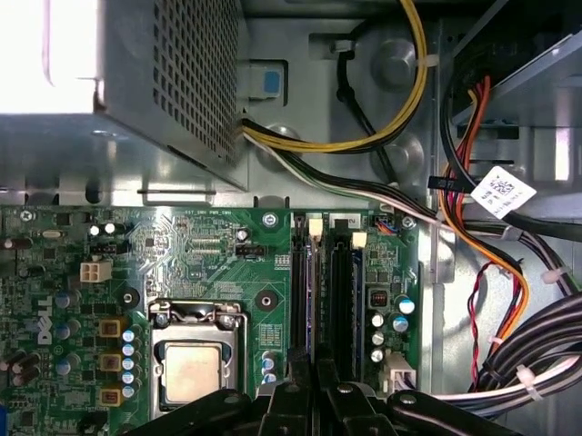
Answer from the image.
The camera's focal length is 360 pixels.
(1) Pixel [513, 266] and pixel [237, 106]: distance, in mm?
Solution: 152 mm.
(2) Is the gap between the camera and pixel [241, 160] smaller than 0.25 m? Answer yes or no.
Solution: Yes.
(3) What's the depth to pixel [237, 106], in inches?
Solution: 6.6 in.
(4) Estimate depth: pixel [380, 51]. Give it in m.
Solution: 0.199 m.
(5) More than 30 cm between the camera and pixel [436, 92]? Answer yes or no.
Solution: No.
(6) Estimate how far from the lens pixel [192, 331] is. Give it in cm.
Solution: 18.7 cm.
